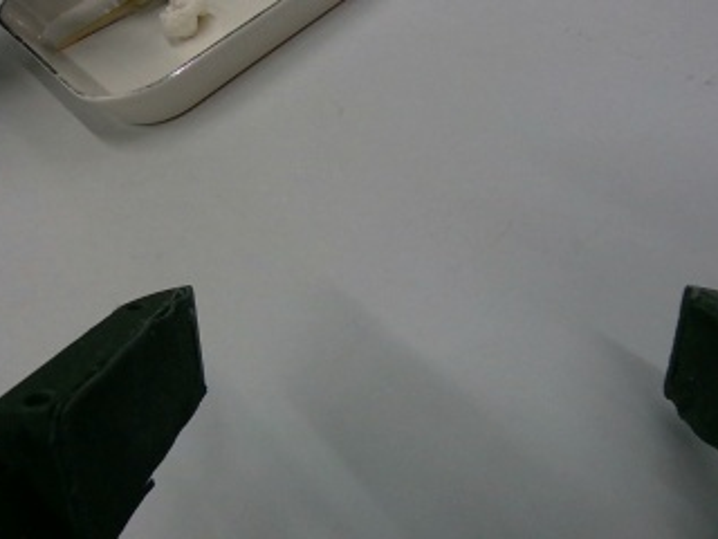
Between pixel column 548, row 326 and pixel column 539, row 75, the one that lies farther from the camera is pixel column 539, row 75.
In the depth comparison of pixel column 678, row 23 and pixel column 185, row 450, the closer one is pixel column 185, row 450.
The camera is separated from pixel column 546, row 61 by 6.3 inches.
Pixel column 501, row 499 appears at a camera distance of 3.7 inches.
The straight-line distance between pixel column 185, row 450 and pixel column 678, row 23 is 7.8 inches.
